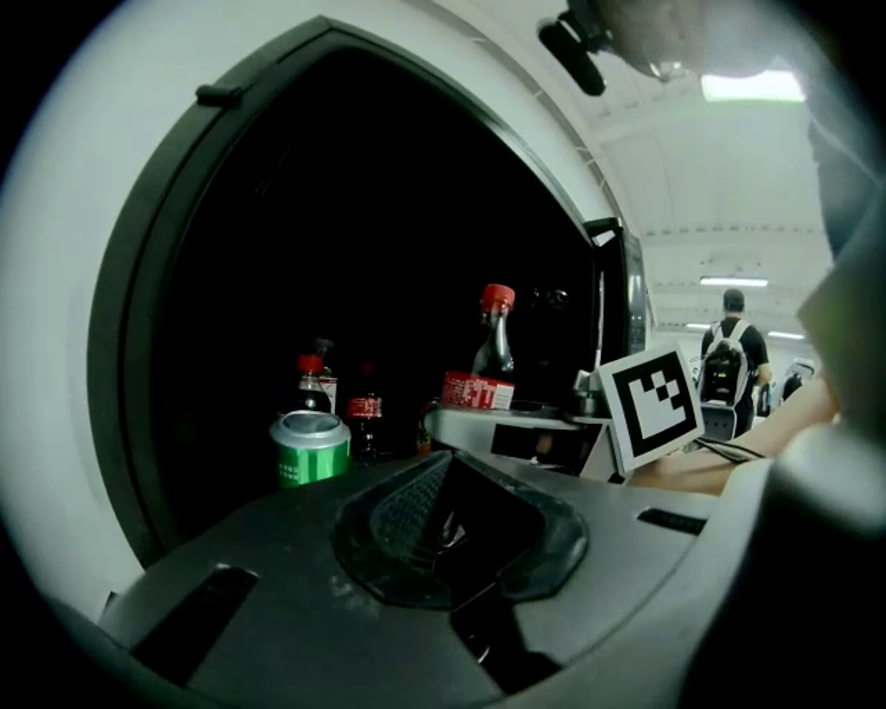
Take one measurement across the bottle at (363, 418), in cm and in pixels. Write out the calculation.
True size ≈ 15.3 cm
Edges: (363, 364), (363, 459)
Size in the image = 459 - 364 = 95 px
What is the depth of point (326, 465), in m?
0.121
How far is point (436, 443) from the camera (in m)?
0.137
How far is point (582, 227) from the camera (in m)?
0.196
